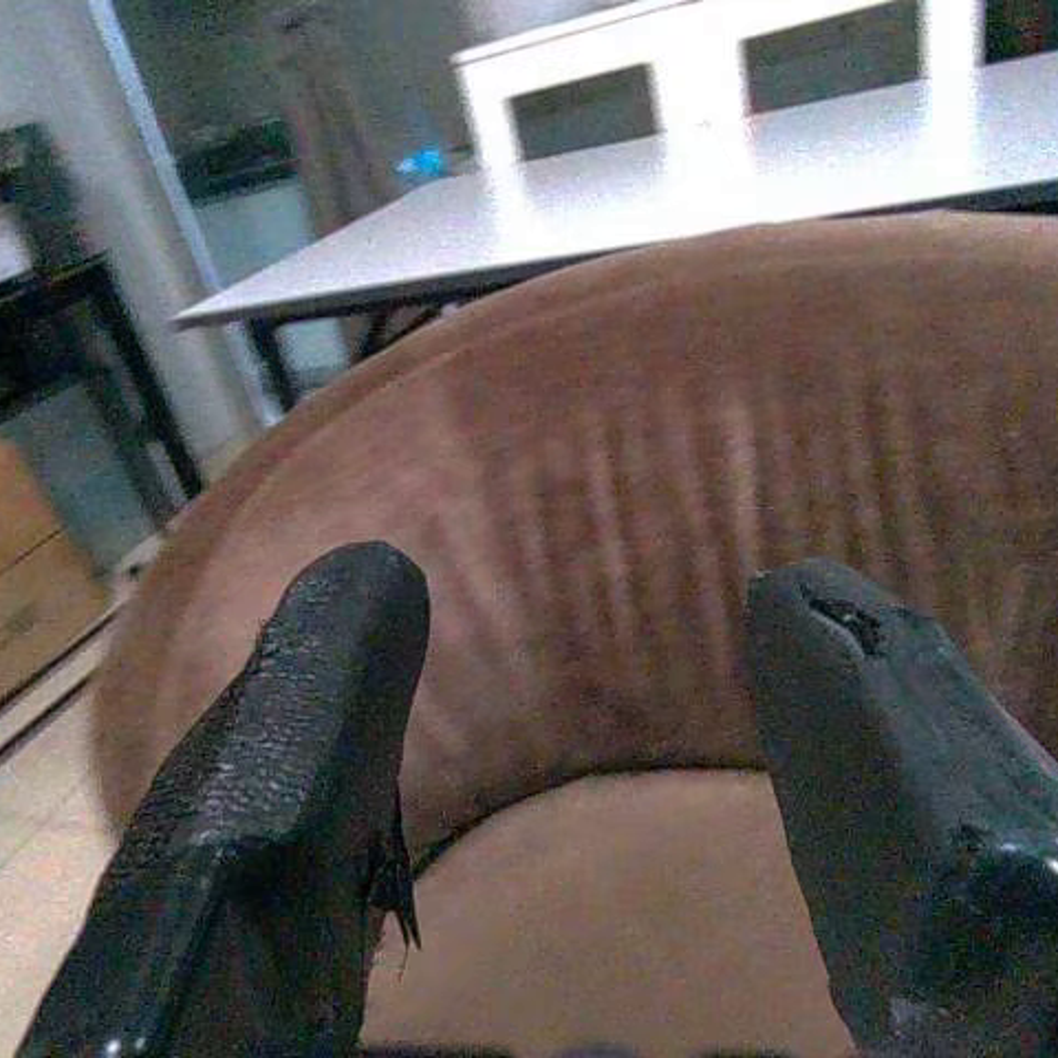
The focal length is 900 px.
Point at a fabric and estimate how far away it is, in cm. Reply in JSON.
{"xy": [893, 395], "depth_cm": 55.5}
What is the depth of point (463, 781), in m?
0.642
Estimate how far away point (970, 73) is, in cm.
109.8
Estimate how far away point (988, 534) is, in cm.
53.0
